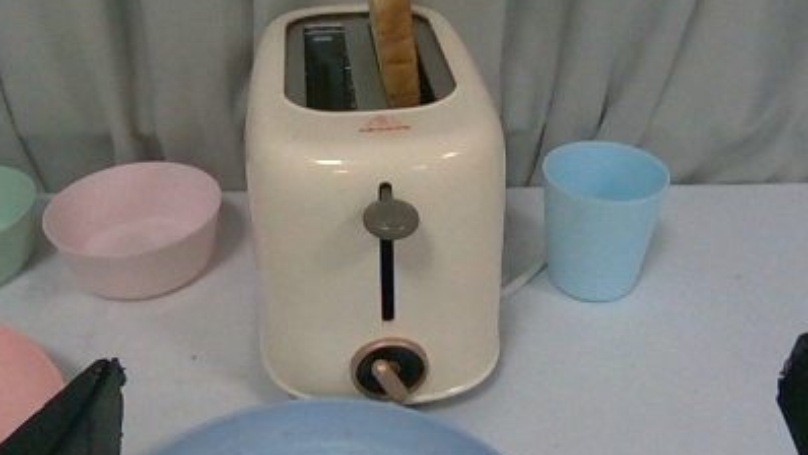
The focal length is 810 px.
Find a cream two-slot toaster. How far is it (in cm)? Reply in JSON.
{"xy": [378, 202], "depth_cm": 35.9}
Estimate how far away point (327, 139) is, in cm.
37.7
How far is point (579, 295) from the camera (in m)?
0.53
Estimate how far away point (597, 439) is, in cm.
42.9
